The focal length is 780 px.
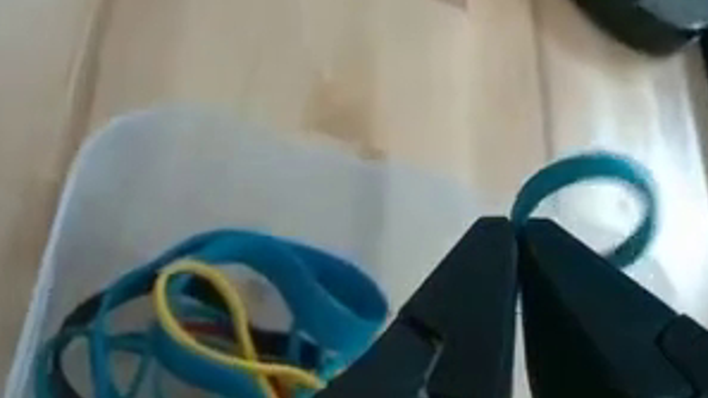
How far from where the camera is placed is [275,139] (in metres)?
0.31

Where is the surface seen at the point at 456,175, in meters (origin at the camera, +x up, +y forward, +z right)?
(0.011, 0.348, 0.047)

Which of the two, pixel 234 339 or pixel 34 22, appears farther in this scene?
pixel 34 22

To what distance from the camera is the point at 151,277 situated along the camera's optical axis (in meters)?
0.24

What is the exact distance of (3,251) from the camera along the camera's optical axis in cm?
25.6

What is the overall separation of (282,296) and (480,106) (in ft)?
0.50

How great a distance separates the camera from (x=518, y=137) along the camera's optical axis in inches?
14.70

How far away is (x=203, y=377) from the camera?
22.1 centimetres

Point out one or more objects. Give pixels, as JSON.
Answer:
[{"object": "teal band", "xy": [587, 199]}]

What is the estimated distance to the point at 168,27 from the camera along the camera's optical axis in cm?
31.2

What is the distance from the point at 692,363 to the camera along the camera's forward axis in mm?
64

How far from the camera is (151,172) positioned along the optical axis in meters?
0.29

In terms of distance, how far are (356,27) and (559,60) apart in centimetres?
12.4

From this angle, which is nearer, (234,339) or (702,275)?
(234,339)

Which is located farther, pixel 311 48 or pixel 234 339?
pixel 311 48

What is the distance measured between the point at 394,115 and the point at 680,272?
0.17 m

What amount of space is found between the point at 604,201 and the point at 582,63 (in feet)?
0.28

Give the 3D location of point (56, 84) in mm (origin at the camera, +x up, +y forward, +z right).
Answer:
(41, 284, -103)
